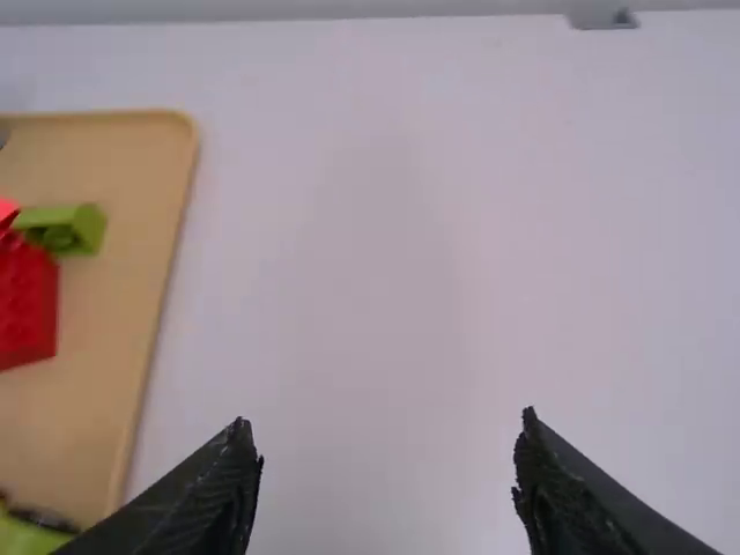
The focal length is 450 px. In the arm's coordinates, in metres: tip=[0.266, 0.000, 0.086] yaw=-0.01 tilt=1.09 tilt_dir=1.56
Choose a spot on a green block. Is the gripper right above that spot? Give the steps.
Green block: pixel (67, 230)
Where the gripper would land: (385, 531)
Gap right in the image ~ -0.187 m
Gap up in the image ~ 0.154 m
Image right, in the arm's axes = (cos(yaw), sin(yaw)) = (cos(-0.01), sin(-0.01)) = (1.000, -0.010)
Image up, in the arm's axes = (-sin(yaw), cos(yaw)) = (0.010, 1.000)
Move = gap right * image right + gap up * image up = -0.187 * (1.000, -0.010) + 0.154 * (0.010, 1.000) = (-0.185, 0.156) m
Target = tip + move = (0.266, 0.000) + (-0.185, 0.156) = (0.081, 0.156) m
Length of the move = sqrt((-0.185)**2 + 0.156**2) = 0.242 m
Lined up (within 0.02 m)? 0.242 >= 0.02, so no
